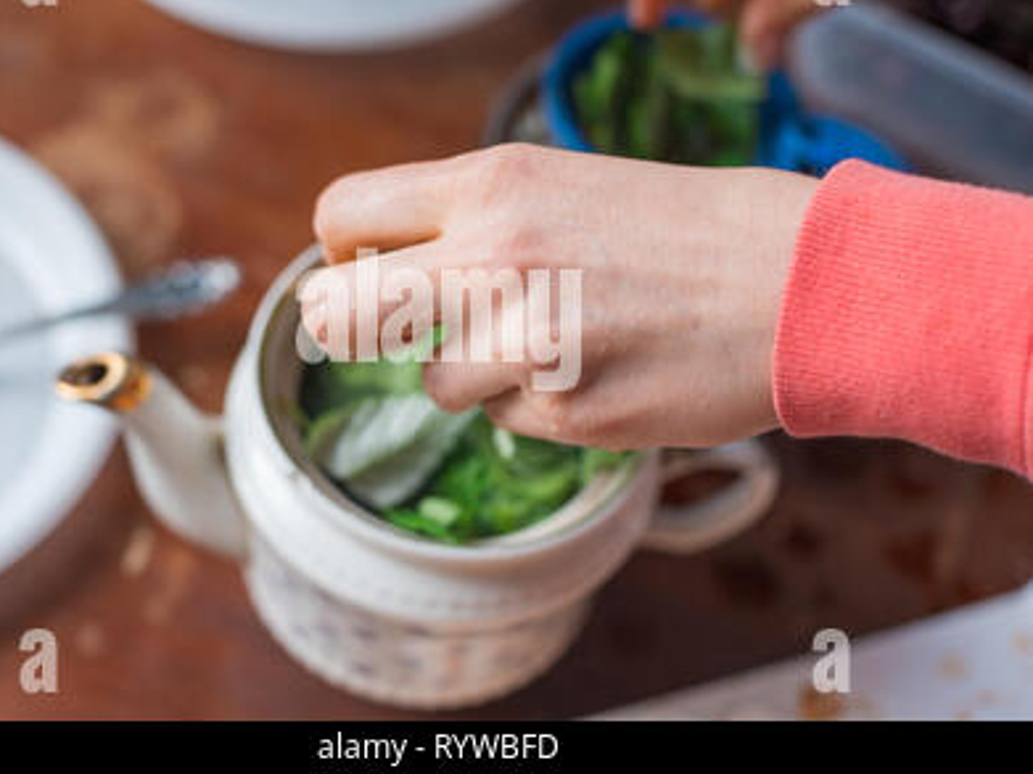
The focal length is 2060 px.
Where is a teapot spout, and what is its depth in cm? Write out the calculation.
Location: (165, 447)
Edge pixels: (96, 355), (241, 556)
Size in the image = √((241 - 96)² + (556 - 355)²) = 248 px
Physical size ≈ 7.2 cm
Distance from the camera = focal length × physical size / size in the image = 2060 × 7.2 / 248 = 59.8 cm
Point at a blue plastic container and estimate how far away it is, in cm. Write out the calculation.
Location: (778, 109)
Edge pixels: (548, 64), (904, 162)
Size in the image = √((904 - 548)² + (162 - 64)²) = 369 px
Physical size ≈ 12.8 cm
Distance from the camera = focal length × physical size / size in the image = 2060 × 12.8 / 369 = 71.5 cm
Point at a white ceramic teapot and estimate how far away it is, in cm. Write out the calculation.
Location: (371, 563)
Edge pixels: (59, 389), (735, 532)
Size in the image = √((735 - 59)² + (532 - 389)²) = 691 px
Physical size ≈ 19.9 cm
Distance from the camera = focal length × physical size / size in the image = 2060 × 19.9 / 691 = 59.3 cm
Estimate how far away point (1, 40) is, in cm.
79.3
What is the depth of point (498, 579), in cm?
57.8
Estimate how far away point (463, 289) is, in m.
0.537
